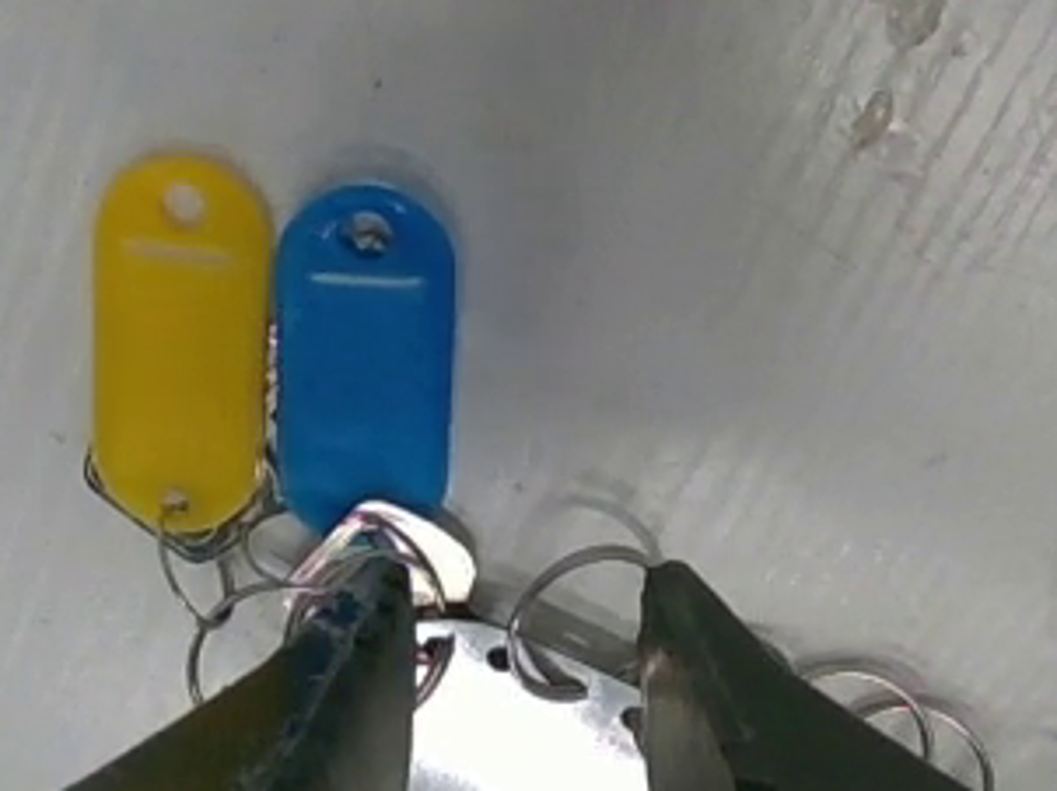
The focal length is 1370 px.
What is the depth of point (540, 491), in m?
0.179
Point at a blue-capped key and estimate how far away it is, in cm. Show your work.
Pixel: (369, 264)
Endpoints: (364, 183), (364, 498)
Apparent size = 498 − 183 = 315 px
Real size ≈ 4.0 cm
Distance from the camera = focal length × real size ÷ apparent size = 1370 × 4.0 ÷ 315 = 17.4 cm
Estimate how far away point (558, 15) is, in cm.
15.5
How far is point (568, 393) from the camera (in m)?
0.174
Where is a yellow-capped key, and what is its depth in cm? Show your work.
Pixel: (180, 239)
Endpoints: (175, 533), (186, 156)
Apparent size = √((186 − 175)² + (533 − 156)²) = 377 px
Real size ≈ 5.0 cm
Distance from the camera = focal length × real size ÷ apparent size = 1370 × 5.0 ÷ 377 = 18.2 cm
